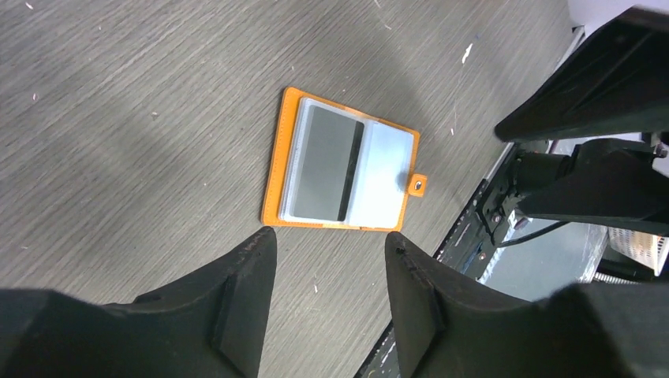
Measured from the camera, the spot at pixel (611, 243) is 0.913 m away.
Measured from the camera, the spot at pixel (78, 224) is 0.187 m away.
Measured from the camera, the spot at pixel (246, 141) is 0.240 m away.
Measured from the camera, the spot at pixel (297, 194) is 0.258 m away.
Measured from the camera, the spot at pixel (604, 34) is 0.173 m away.
Measured from the camera, the spot at pixel (588, 226) is 0.752 m away.
